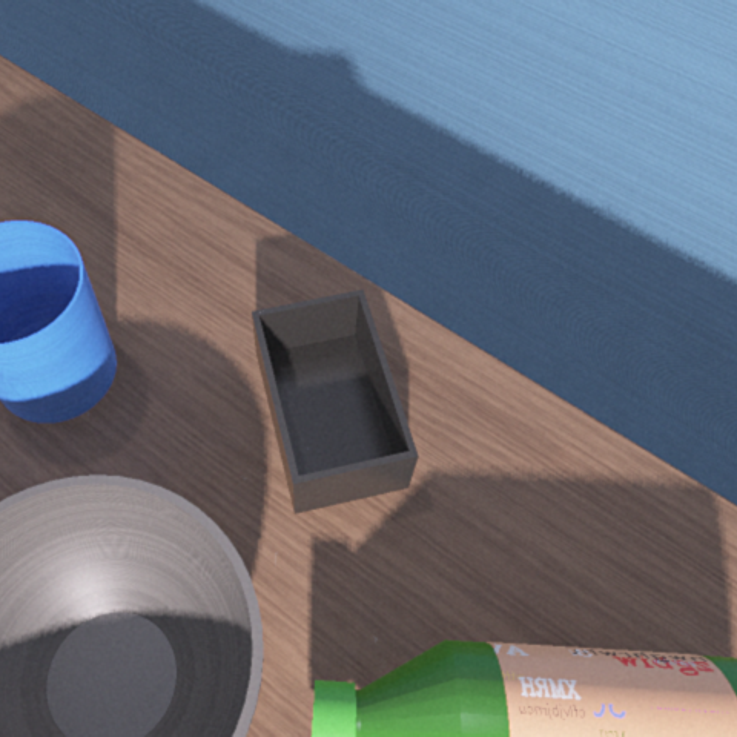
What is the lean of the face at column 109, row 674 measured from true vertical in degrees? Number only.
90
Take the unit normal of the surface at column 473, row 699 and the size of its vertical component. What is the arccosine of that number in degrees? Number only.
17
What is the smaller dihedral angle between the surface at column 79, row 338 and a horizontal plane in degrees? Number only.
89
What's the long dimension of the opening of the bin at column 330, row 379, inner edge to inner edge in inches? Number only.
3
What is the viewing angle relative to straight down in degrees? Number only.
30
